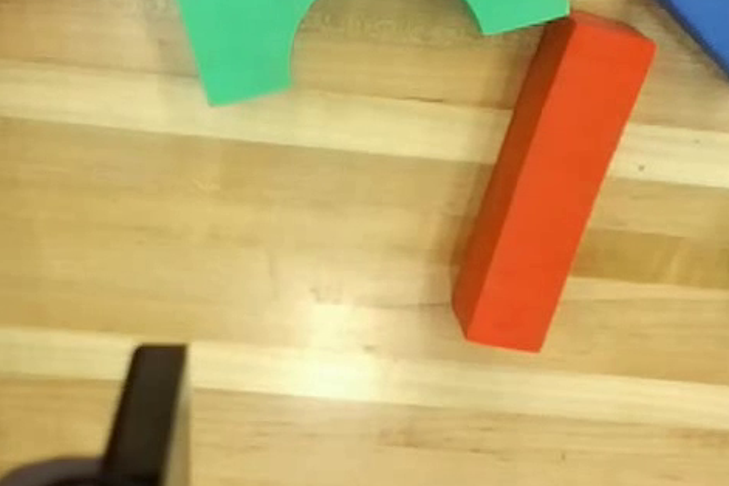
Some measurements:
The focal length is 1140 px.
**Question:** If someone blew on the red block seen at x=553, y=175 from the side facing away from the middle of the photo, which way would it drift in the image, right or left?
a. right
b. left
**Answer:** b

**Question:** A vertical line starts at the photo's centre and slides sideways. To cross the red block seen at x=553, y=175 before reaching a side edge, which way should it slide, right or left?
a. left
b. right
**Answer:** b

